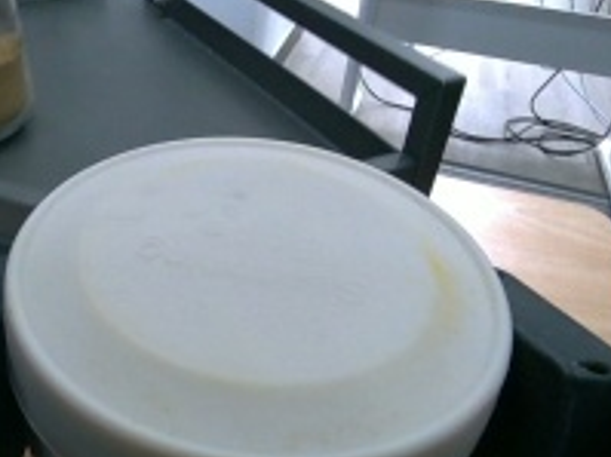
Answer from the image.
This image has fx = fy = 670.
- Estimate depth: the point at (188, 381). Tell me briefly.
- The point at (188, 381) sits about 6.5 centimeters away.
- Depth estimate for the point at (56, 443), please. Tell me briefly.
- It's about 6.5 centimeters away.
- For the point at (247, 78) and the point at (551, 338), which is farther from the camera? Tell me briefly.
- My answer is the point at (247, 78).
- Check if the point at (514, 136) is closer to camera than the point at (201, 348). True or false?
- false
